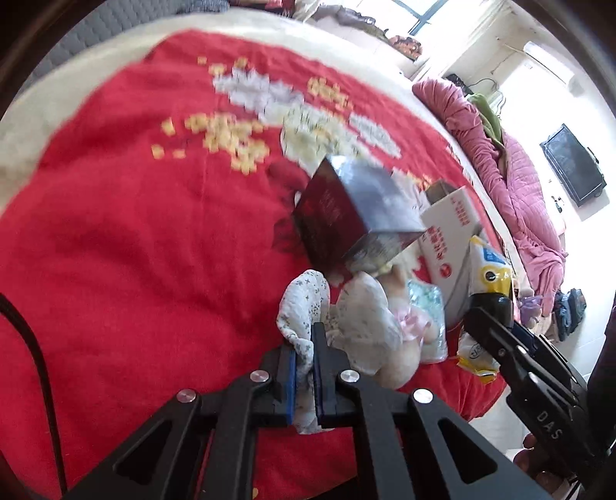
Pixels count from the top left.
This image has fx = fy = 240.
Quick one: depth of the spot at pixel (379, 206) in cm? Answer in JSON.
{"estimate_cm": 16.1}

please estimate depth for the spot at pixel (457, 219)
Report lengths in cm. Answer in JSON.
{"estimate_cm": 21.9}

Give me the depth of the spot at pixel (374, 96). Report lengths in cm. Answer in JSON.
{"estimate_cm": 45.1}

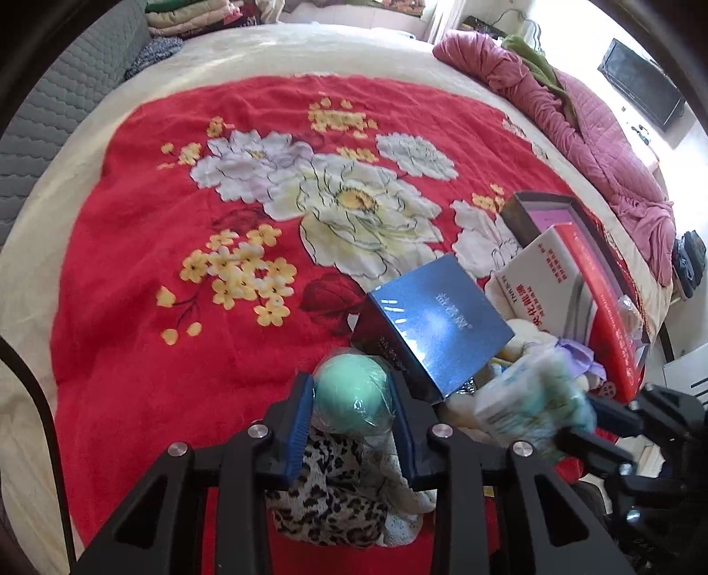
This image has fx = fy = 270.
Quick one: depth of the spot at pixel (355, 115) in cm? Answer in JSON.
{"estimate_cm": 32.8}

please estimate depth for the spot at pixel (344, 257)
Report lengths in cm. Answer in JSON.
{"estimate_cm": 22.5}

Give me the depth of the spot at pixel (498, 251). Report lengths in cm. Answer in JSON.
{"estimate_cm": 26.1}

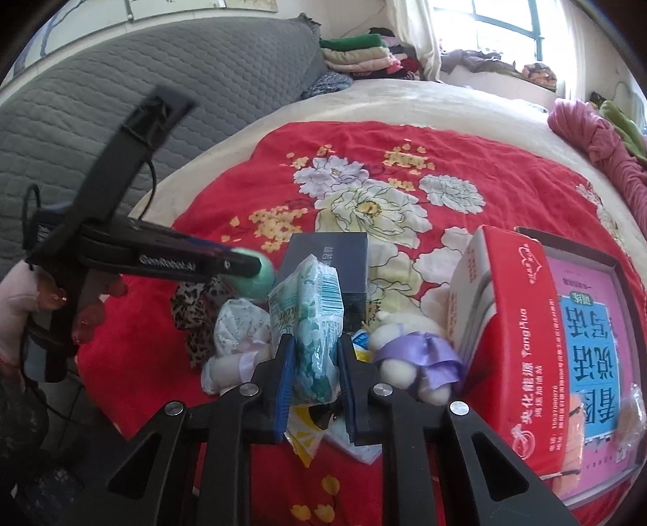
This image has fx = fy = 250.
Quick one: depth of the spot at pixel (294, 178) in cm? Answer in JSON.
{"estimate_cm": 43.6}

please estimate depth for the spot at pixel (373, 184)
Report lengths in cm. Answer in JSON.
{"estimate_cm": 37.4}

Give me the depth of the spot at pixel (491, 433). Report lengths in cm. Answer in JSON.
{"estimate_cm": 5.1}

